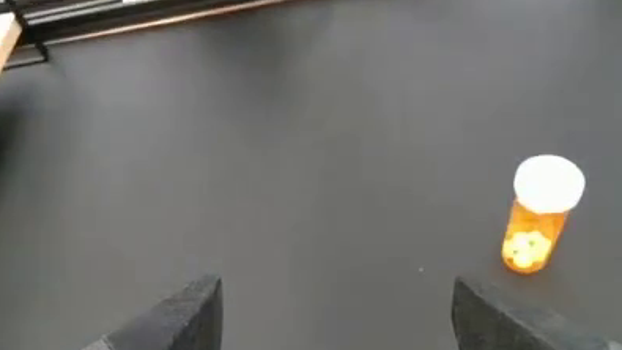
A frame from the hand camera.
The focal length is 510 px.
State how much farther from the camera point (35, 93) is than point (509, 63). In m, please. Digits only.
0.070
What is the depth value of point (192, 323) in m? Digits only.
0.080
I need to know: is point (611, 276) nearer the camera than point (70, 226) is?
yes
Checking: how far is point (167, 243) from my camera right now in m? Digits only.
0.304
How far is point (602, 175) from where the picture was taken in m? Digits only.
0.289
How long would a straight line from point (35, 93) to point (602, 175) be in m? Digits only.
0.424
